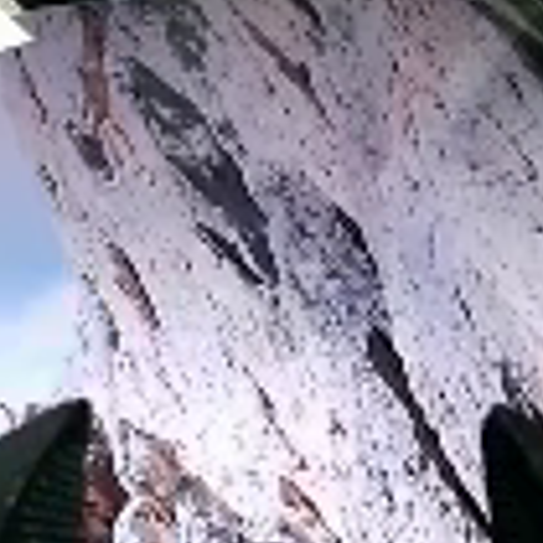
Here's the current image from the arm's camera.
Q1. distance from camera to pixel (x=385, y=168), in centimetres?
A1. roughly 68.7 centimetres

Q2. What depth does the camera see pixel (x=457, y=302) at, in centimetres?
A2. roughly 63.5 centimetres

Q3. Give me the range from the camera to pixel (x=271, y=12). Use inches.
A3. roughly 29.5 inches

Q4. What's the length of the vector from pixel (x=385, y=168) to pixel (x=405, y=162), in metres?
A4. roughly 0.016 metres

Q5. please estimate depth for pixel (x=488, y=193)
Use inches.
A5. roughly 27.7 inches

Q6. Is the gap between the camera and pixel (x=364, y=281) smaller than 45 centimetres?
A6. nope

